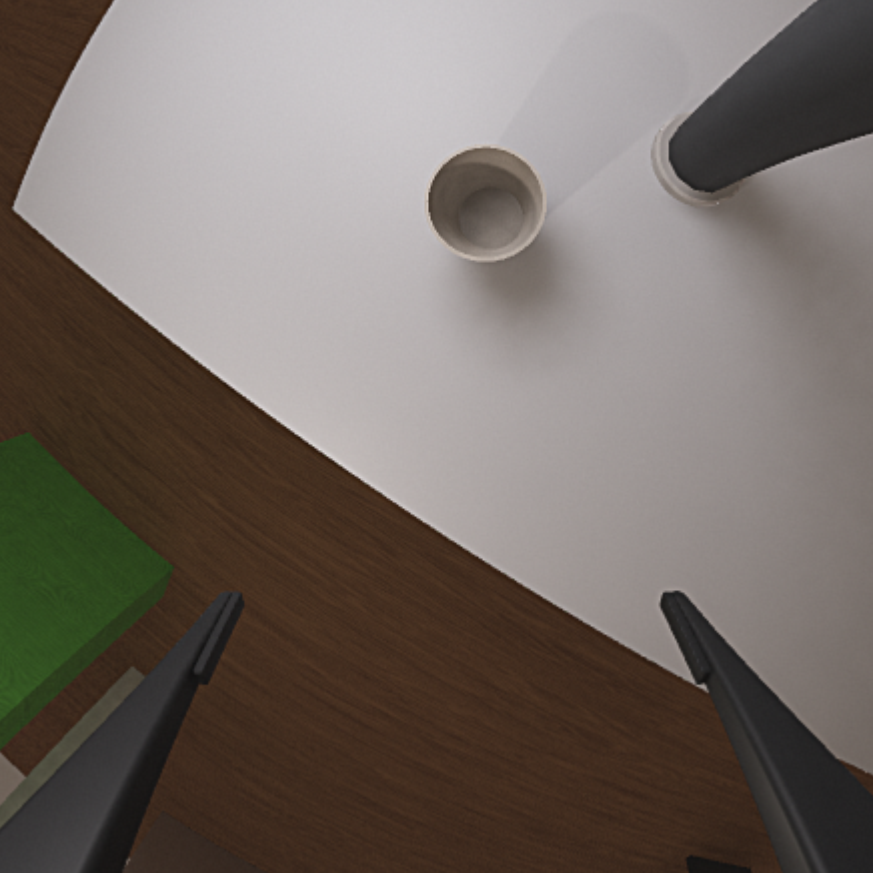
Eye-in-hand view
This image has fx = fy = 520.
- so is the cup at (485, 203) left of the tool tip or what
(yes/no)
- no
- so is the point at (633, 269) left of the tool tip or what
(yes/no)
- no
- so is the point at (423, 429) left of the tool tip or what
(yes/no)
- yes
- so is the point at (693, 507) left of the tool tip or what
(yes/no)
- no
